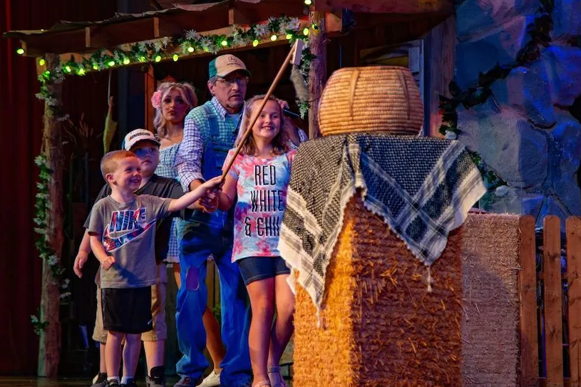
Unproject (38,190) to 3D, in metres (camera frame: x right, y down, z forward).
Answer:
(-2.72, -0.03, 20.78)

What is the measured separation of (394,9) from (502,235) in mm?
3829

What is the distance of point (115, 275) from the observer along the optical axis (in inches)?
409

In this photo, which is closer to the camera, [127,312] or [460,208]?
[460,208]

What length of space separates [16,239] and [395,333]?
1293cm

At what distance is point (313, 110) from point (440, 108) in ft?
9.08

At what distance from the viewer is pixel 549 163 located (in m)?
16.7

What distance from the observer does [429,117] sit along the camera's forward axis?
1773cm

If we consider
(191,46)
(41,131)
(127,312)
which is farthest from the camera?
(41,131)

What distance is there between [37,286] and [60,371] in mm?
2727

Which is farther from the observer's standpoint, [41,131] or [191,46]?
[41,131]

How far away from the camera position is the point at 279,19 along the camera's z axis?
15.4 m

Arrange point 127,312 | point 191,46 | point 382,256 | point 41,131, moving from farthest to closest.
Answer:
point 41,131 → point 191,46 → point 127,312 → point 382,256

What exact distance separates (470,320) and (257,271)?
210 centimetres

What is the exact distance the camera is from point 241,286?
38.5ft

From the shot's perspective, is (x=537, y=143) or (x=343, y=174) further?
(x=537, y=143)

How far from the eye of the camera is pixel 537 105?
16.7 m

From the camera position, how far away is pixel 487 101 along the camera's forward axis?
16863mm

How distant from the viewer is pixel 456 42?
1721 centimetres

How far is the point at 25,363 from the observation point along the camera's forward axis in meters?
20.6

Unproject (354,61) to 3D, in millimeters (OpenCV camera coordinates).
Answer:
(647, -1330, 19479)

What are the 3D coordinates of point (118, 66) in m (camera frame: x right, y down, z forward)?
(-1.55, -1.14, 17.36)

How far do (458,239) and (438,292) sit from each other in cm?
31
